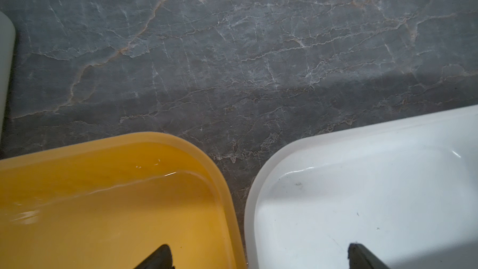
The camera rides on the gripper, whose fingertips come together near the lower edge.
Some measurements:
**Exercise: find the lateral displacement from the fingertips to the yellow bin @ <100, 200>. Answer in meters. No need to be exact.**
Left: 0.13 m.

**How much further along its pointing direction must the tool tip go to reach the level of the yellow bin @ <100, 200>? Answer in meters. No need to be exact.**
Around 0.06 m.

